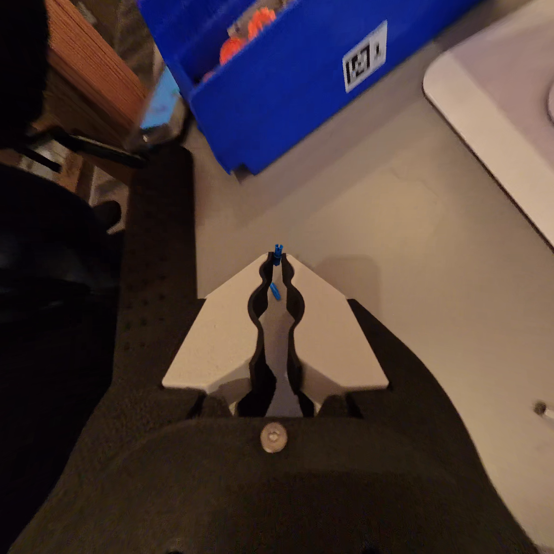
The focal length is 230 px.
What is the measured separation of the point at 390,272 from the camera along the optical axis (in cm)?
17.7

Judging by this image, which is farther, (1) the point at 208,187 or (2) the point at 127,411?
(1) the point at 208,187

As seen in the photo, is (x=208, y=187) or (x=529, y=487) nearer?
(x=529, y=487)

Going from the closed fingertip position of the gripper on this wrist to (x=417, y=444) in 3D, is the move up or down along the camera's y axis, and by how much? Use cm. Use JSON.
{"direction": "down", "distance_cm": 5.2}

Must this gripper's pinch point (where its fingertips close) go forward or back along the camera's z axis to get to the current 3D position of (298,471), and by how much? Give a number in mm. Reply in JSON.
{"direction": "back", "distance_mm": 108}

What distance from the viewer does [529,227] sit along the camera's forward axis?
0.151m

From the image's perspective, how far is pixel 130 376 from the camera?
6.5 cm

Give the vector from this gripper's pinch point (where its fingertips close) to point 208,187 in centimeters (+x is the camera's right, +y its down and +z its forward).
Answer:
(-8.3, -9.3, 12.8)

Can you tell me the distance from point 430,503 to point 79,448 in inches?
2.80

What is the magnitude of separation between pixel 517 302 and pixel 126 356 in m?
0.318

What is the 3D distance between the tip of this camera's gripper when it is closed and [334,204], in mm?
92

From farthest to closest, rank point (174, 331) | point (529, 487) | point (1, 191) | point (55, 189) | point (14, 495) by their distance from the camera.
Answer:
point (55, 189), point (1, 191), point (14, 495), point (529, 487), point (174, 331)

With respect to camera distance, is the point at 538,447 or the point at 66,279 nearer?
the point at 538,447

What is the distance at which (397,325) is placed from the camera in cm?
16.6

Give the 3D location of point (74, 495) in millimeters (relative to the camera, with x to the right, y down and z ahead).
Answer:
(-39, 42, 44)

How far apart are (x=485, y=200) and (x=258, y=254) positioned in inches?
7.08

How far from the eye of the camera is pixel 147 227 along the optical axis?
0.890ft

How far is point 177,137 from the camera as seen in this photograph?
1.005 ft

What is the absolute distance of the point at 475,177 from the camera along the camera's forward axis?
0.171m

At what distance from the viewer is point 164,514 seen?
0.040 metres

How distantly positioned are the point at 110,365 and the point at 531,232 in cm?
37.3

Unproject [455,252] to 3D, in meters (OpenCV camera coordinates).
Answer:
(0.126, -0.017, 0.163)

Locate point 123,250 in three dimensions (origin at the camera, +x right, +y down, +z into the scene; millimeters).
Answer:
(-184, -31, 278)

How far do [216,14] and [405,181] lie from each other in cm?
30.2

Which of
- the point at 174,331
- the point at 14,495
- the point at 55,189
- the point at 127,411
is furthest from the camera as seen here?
the point at 55,189

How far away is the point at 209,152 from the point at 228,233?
12.7 cm

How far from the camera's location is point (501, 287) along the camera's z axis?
0.148m
